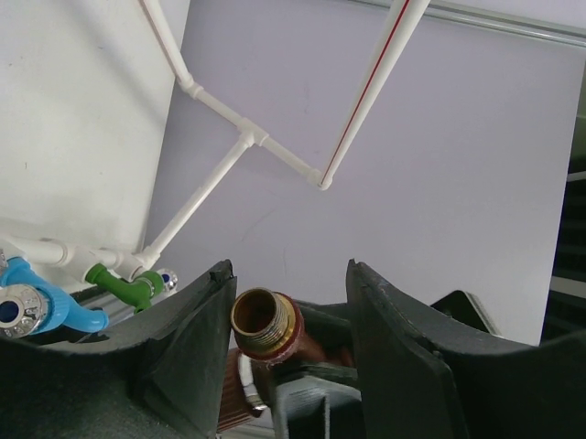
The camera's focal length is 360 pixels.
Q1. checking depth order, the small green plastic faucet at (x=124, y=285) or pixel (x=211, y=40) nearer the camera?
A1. the small green plastic faucet at (x=124, y=285)

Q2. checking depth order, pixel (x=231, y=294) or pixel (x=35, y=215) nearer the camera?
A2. pixel (x=231, y=294)

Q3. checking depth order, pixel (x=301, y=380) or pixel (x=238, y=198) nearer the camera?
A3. pixel (x=301, y=380)

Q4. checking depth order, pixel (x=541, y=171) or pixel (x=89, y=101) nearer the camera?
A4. pixel (x=89, y=101)

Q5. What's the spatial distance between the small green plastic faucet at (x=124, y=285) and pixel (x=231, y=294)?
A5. 0.376 m

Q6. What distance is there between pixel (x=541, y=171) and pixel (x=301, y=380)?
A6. 0.899 m

